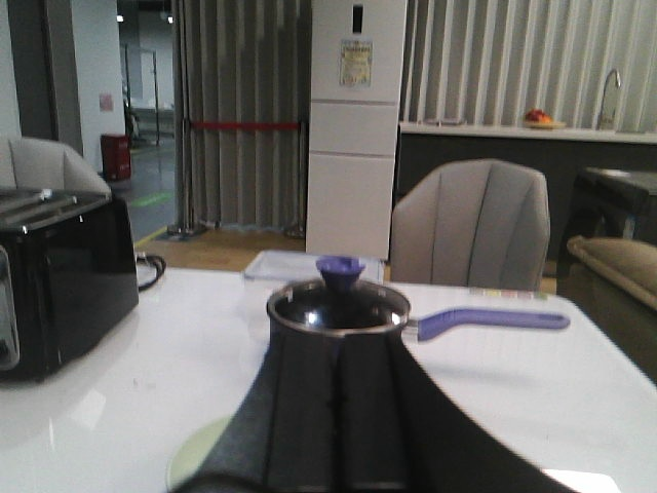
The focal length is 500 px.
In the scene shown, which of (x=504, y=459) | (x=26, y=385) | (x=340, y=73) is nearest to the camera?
(x=504, y=459)

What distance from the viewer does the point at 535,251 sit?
1.413 meters

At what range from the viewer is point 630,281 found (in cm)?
137.9

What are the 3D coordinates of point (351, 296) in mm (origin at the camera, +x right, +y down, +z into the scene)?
(31, 73, 600)

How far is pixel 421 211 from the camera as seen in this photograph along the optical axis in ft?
5.270

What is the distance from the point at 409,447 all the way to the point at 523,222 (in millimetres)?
1495

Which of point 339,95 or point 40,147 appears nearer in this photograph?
point 40,147

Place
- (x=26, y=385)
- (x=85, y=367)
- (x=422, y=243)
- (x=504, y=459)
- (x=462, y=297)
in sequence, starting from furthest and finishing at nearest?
(x=422, y=243), (x=462, y=297), (x=85, y=367), (x=26, y=385), (x=504, y=459)

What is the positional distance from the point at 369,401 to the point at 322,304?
498 mm

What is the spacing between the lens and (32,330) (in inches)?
21.70

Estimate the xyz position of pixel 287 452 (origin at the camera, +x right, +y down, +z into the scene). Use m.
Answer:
(-0.006, 0.032, 0.075)

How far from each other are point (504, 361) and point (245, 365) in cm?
34.0

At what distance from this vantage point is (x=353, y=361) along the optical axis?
0.104m

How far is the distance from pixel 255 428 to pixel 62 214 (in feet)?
2.040

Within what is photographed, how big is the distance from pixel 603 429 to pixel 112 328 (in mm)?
606

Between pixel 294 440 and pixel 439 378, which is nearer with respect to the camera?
pixel 294 440

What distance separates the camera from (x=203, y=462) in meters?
0.074

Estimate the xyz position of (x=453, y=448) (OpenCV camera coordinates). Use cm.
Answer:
(1.9, 3.2, 7.6)

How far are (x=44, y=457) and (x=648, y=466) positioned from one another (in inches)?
22.12

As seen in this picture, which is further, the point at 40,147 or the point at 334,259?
the point at 40,147

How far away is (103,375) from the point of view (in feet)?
1.975

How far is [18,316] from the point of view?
543 millimetres

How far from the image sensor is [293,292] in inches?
24.47
